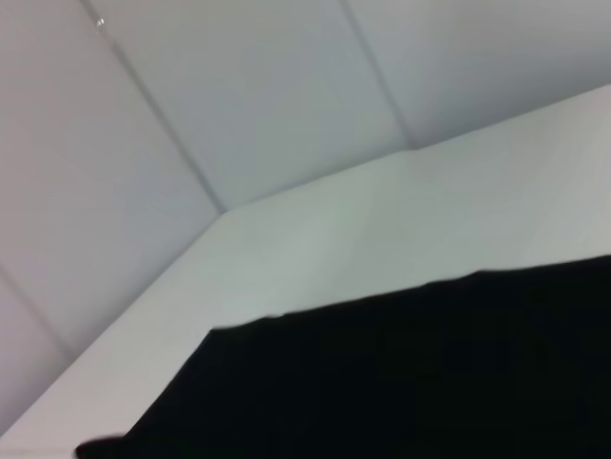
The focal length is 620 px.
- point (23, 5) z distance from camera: 933 mm
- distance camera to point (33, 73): 933 mm
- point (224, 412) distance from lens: 566 mm
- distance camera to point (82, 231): 964 mm
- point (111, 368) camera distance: 801 mm
